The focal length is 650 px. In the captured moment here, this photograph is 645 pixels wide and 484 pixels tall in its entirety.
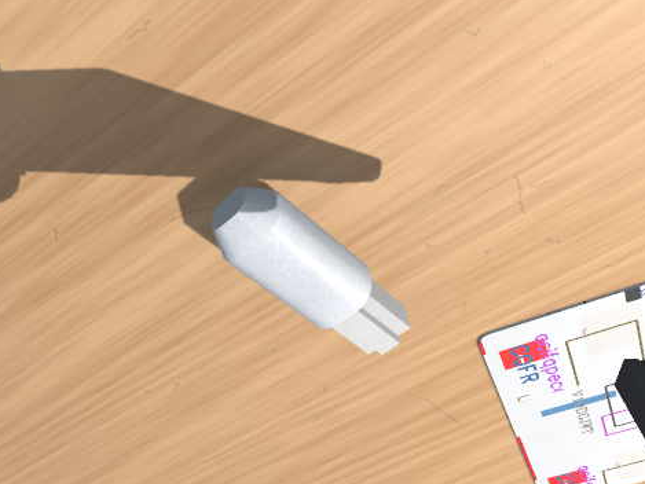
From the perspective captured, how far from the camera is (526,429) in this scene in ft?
0.603

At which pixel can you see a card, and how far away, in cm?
(581, 369), 16.9 cm

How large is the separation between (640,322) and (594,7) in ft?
0.269

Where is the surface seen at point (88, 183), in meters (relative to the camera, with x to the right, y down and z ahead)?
(-0.045, -0.011, 0.122)

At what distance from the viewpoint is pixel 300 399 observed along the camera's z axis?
169 millimetres

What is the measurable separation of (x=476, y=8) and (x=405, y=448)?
0.411 ft

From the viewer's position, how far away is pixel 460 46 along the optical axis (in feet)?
0.366

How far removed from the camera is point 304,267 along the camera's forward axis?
0.122 metres

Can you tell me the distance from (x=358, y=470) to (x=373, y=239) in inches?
3.43

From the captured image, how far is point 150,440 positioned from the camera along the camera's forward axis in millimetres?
176

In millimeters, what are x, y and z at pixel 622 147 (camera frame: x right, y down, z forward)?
(57, -18, 128)

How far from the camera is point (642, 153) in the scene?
0.424 feet

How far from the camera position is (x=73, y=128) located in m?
0.115

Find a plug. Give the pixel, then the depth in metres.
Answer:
(305,268), 0.123 metres

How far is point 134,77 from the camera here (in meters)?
0.110
